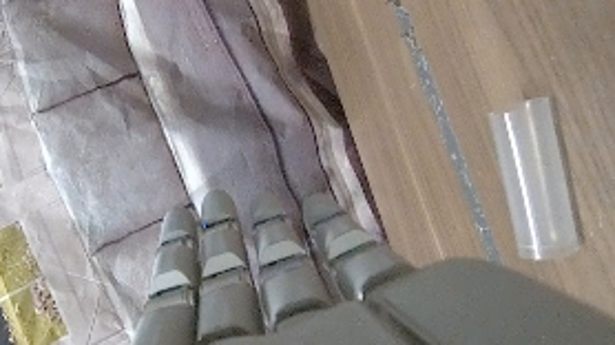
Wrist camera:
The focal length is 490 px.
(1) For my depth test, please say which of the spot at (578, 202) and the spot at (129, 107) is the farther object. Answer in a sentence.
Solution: Comparing how far the spot at (578, 202) and the spot at (129, 107) are from the camera, the farther is the spot at (129, 107).
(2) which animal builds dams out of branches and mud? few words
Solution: The beaver
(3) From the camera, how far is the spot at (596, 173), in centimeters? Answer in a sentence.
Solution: Relative to the camera, the spot at (596, 173) sits at a depth of 22.8 centimeters.
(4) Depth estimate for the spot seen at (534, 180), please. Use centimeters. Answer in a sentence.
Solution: Looking through the camera, the spot seen at (534, 180) is about 24.8 centimeters away.
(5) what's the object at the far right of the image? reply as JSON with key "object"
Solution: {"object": "clear plastic-looking cylinder"}
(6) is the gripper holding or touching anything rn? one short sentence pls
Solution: The hand isn't holding anything, though its fingertips overlap the creased cloth or sheet in view.
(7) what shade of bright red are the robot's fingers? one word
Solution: Grey
